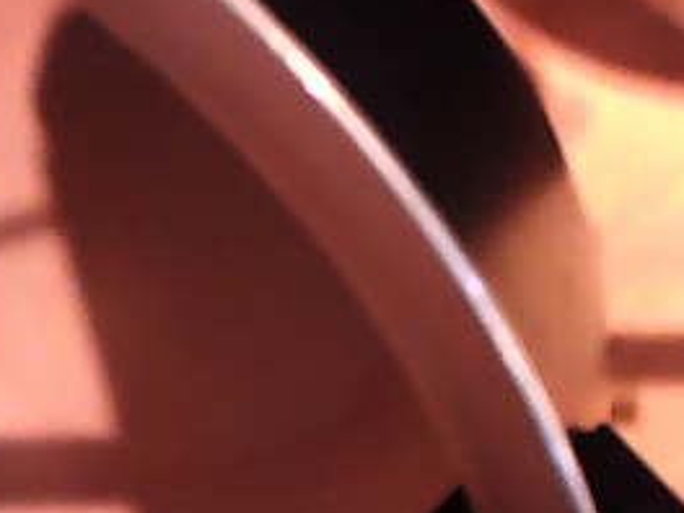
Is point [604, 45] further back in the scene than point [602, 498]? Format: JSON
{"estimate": true}

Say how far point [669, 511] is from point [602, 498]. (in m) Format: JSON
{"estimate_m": 0.007}

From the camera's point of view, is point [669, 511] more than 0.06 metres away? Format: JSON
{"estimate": true}

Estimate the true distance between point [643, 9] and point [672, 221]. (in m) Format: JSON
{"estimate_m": 0.057}

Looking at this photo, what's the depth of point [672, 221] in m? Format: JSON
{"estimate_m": 0.301}

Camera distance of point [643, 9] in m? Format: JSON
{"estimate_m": 0.288}

